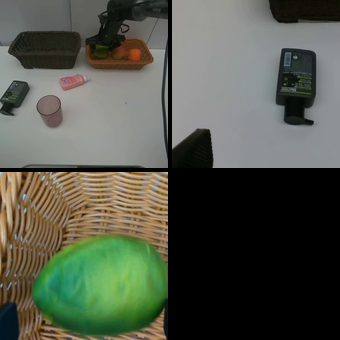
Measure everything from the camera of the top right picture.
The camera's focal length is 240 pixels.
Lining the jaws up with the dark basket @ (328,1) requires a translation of 3.8 inches to the right and 0.9 inches up.
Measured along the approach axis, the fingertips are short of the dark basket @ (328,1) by 15.3 inches.
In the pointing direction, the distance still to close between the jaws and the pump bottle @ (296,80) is 10.4 inches.
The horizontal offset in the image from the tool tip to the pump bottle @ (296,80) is 1.2 inches to the right.
